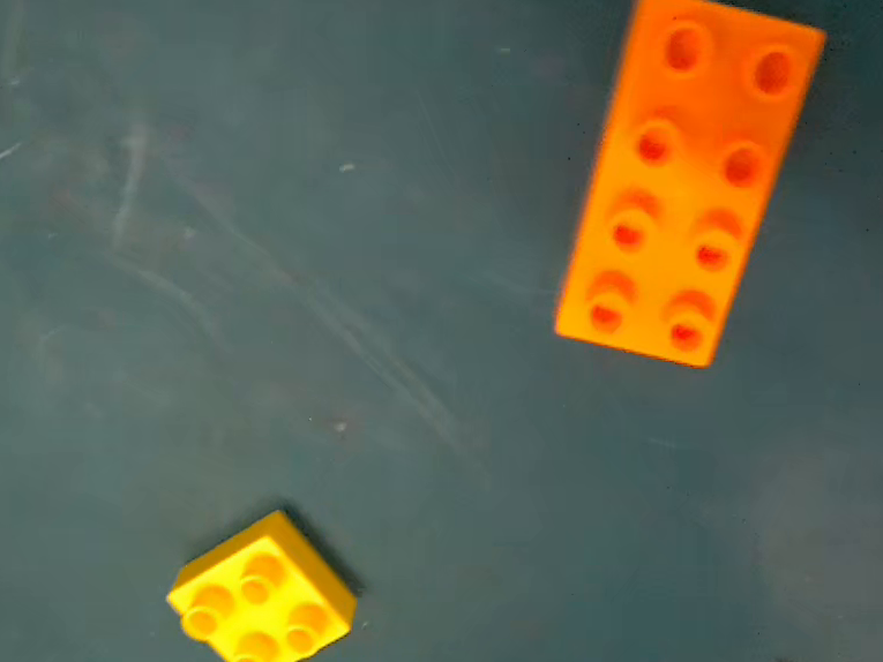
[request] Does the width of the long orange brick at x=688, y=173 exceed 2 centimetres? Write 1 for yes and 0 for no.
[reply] 1
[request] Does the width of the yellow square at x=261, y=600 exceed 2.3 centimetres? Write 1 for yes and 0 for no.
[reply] 1
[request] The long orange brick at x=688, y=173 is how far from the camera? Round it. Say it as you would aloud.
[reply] fourteen centimetres
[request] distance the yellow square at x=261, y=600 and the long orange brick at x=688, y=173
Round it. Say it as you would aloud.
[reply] thirteen centimetres
